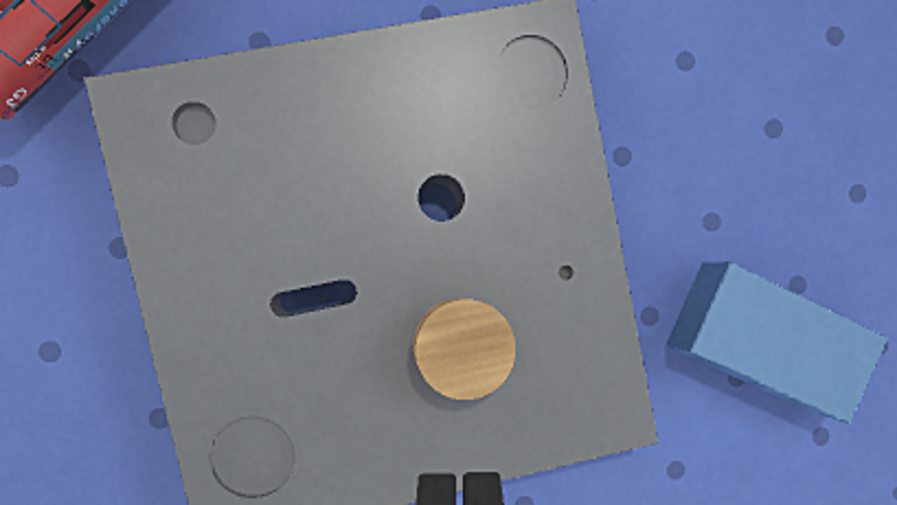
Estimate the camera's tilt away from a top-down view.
~6 degrees

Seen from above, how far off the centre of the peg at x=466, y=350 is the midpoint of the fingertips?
~23 millimetres

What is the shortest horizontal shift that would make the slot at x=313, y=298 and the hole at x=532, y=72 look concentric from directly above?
~141 millimetres

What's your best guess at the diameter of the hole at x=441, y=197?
~21 millimetres

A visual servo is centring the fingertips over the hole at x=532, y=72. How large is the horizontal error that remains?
~140 millimetres

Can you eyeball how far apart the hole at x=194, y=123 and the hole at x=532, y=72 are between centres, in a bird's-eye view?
~149 millimetres

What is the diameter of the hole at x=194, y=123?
~18 millimetres

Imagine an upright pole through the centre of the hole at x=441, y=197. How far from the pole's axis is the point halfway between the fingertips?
~74 millimetres

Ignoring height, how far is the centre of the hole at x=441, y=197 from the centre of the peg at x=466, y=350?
~67 millimetres

